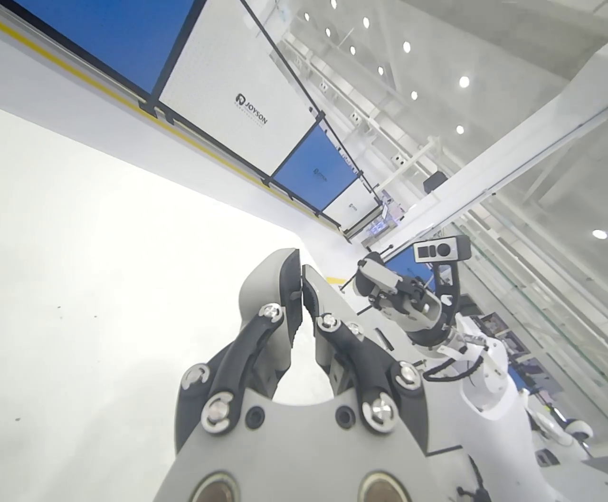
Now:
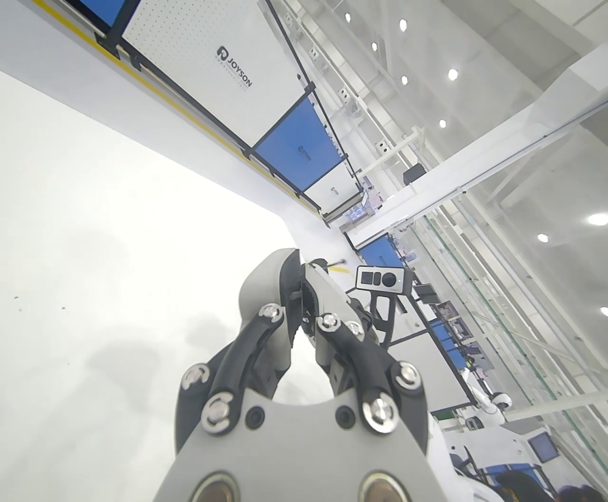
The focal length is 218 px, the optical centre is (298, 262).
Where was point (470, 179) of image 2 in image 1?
[498, 180]
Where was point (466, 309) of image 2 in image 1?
[516, 321]
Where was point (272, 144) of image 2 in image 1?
[289, 171]
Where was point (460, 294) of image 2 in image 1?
[507, 304]
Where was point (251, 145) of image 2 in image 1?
[269, 174]
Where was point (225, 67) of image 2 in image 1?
[243, 110]
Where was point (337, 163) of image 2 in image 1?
[352, 180]
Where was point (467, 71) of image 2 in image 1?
[479, 76]
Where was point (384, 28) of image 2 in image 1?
[389, 53]
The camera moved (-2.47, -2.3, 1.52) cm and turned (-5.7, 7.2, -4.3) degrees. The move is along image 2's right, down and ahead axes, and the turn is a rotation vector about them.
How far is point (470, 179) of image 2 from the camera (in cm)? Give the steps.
Match in image 1: (498, 180)
Lens distortion: too large to triangulate
Estimated depth ~ 246.0 cm
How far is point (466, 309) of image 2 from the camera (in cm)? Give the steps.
Match in image 1: (516, 321)
Lens distortion: too large to triangulate
Estimated depth ~ 421.9 cm
